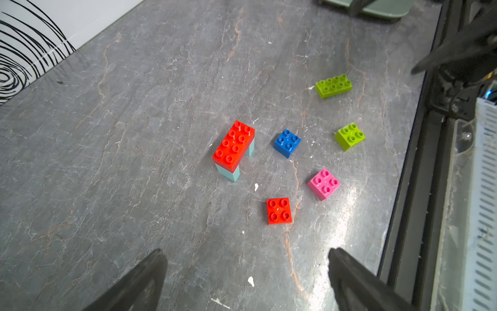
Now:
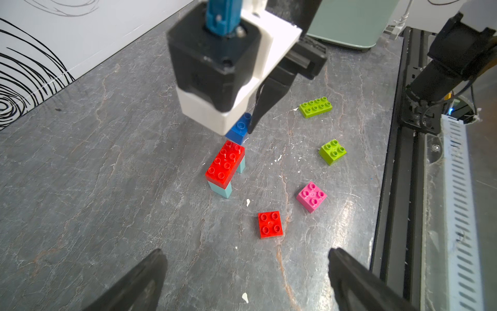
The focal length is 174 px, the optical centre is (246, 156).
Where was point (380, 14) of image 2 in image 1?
out of view
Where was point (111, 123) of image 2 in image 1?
[114, 98]
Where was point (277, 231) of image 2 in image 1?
[286, 219]
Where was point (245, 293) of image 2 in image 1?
[250, 277]
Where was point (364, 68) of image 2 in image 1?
[392, 41]
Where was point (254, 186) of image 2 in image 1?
[263, 171]
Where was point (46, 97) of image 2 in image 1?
[47, 68]
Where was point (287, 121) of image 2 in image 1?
[301, 100]
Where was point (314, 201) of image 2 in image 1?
[327, 189]
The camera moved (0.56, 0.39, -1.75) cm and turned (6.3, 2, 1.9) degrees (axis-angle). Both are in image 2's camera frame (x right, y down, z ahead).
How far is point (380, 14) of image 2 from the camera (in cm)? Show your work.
Same point in image 1: out of view, so can't triangulate
Depth ≈ 40.3 cm
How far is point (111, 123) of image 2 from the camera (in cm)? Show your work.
Same point in image 1: (114, 98)
Lens distortion: small
With the camera's turn undone = (114, 98) rotated by (-6.3, -2, -1.9) degrees = (107, 122)
Shift in x = 107 - 111 = -4 px, too small to triangulate
Depth ≈ 36.4 cm
